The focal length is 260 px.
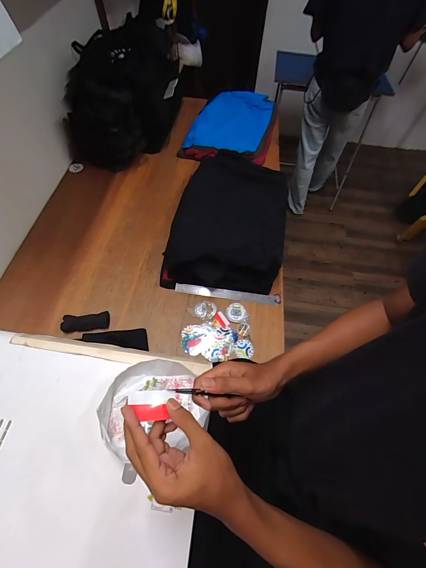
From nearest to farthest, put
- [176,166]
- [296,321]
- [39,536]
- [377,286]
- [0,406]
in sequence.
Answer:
[39,536] → [0,406] → [176,166] → [296,321] → [377,286]

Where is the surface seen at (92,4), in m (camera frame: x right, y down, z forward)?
(-0.500, -1.157, 1.076)

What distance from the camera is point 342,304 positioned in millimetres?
1722

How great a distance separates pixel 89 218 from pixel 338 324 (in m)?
0.889

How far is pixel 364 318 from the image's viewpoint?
1.436 ft

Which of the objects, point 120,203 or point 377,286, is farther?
point 377,286

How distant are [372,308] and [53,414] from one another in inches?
24.28

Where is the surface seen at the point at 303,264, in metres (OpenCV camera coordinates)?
(0.654, -0.142, 1.882)

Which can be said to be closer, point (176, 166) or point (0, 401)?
point (0, 401)

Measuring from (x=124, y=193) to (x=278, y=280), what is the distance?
677 millimetres

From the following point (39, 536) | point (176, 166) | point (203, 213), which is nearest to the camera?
point (39, 536)

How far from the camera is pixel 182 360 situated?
1.857 feet

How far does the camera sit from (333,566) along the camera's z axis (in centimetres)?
28.0

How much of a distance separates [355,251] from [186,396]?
1.934m

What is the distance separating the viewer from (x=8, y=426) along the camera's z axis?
0.482 metres

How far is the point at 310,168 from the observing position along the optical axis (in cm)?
176.5

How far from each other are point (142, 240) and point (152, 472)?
757 millimetres

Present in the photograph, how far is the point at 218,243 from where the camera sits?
0.749 m

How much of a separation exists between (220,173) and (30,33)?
756mm

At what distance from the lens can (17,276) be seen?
84.2 centimetres

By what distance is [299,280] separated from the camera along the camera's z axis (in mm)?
1803

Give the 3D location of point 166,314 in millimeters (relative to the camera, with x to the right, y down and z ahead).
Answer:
(-142, 93, 788)

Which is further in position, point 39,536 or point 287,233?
point 287,233
